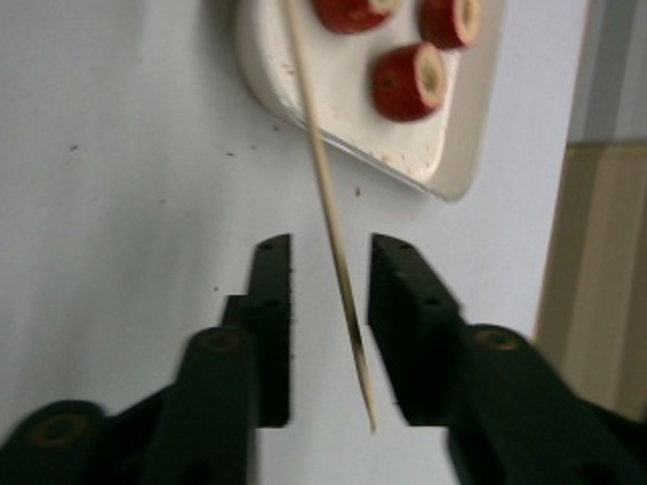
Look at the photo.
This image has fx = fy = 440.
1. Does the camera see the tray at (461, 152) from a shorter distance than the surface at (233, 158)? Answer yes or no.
No.
